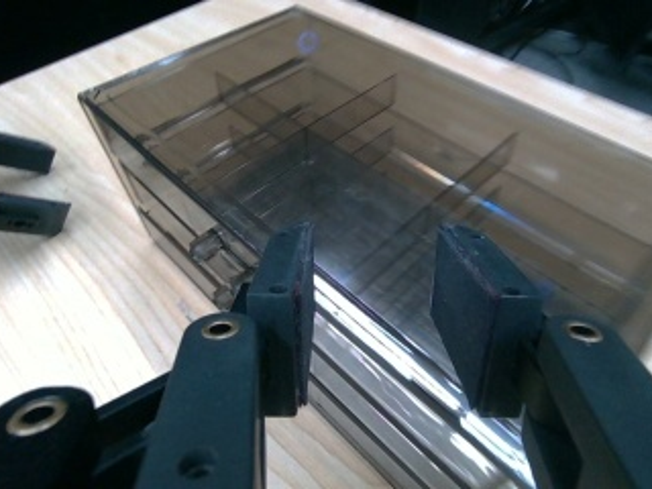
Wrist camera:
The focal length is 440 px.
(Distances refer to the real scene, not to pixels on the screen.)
distance point [367, 439] to point [237, 133]	18.5 centimeters
estimated 3D distance, point [106, 357] to point [274, 72]	18.7 centimeters
point [447, 56] vs point [106, 357] nearer	Point [106, 357]
line length point [363, 78] to point [447, 56]	19.5 centimeters
sensor-to-point [274, 72] distance	26.8 centimeters
point [233, 104] depth estimate	25.0 centimeters
